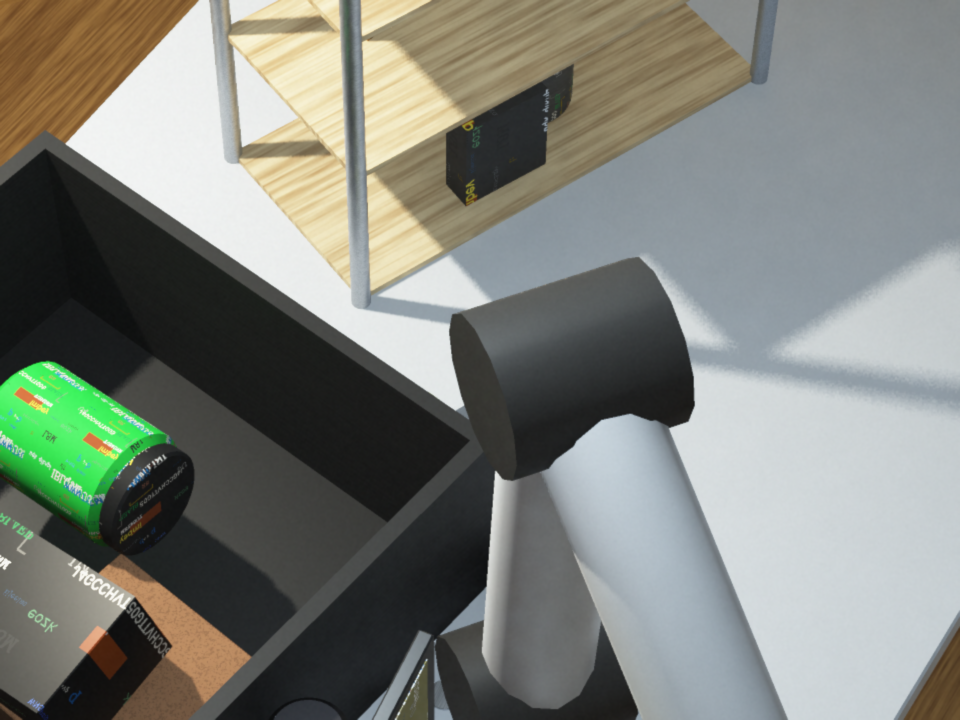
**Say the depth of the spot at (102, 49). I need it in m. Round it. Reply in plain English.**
It's about 3.1 meters away.

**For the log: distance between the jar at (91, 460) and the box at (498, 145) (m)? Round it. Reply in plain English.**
~0.4 meters

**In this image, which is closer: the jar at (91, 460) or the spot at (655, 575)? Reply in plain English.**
The spot at (655, 575) is closer to the camera.

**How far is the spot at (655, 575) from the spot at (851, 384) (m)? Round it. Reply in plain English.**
Straight line: 0.7 meters.

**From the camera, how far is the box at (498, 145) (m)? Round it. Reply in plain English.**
2.1 meters or so.

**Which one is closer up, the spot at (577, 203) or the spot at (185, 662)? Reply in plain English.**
The spot at (185, 662).

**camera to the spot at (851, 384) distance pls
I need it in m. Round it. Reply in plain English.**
Somewhere near 2.0 meters.

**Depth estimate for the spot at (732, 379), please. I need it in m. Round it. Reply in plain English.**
About 2.0 meters.

